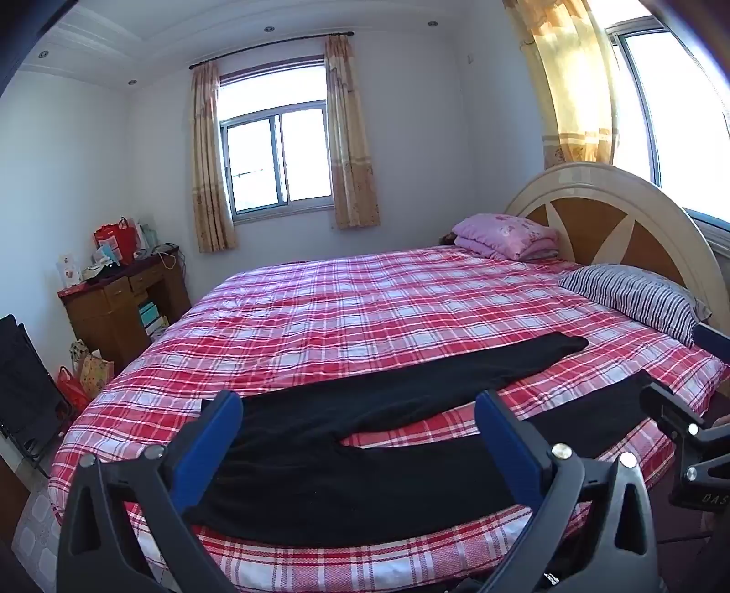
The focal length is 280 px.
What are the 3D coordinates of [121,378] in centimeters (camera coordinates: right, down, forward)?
(-66.5, 19.1, 56.4)

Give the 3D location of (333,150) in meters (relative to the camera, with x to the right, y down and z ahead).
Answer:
(-0.190, -1.344, 2.053)

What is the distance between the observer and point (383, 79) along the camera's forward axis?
1885 mm

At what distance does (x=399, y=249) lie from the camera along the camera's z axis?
246.0cm

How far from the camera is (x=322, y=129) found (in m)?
2.118

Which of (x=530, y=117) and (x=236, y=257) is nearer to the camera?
(x=530, y=117)

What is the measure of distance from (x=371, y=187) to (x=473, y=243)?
1115 millimetres

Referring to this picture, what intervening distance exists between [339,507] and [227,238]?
242.6 centimetres

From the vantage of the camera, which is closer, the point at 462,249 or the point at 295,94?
the point at 462,249

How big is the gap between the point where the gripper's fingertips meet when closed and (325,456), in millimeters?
293

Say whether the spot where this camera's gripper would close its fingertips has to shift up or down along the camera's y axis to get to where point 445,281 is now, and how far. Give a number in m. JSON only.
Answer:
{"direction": "up", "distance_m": 0.151}

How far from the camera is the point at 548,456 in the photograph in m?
0.064

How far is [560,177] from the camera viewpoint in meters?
1.091

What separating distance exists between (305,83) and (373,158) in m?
1.026

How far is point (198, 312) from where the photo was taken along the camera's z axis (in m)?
0.993

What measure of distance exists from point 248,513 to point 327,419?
0.680 feet

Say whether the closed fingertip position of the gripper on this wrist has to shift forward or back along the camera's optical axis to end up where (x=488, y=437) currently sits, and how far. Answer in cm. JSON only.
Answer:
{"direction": "back", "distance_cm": 3.6}

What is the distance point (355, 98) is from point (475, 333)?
7.378 feet

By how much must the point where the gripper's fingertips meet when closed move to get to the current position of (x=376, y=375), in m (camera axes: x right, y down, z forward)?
(0.040, 0.094, 0.422)

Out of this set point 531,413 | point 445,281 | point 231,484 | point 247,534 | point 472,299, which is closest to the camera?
point 247,534

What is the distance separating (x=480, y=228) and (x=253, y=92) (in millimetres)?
2354

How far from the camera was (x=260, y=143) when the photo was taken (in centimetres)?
211.5

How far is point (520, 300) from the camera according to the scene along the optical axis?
0.811 m

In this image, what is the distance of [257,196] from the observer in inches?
90.70

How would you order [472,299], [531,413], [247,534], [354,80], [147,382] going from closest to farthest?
1. [247,534]
2. [531,413]
3. [147,382]
4. [472,299]
5. [354,80]

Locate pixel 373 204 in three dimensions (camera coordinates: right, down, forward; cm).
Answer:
(14.4, -91.0, 225.1)

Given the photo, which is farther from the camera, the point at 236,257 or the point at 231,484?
the point at 236,257
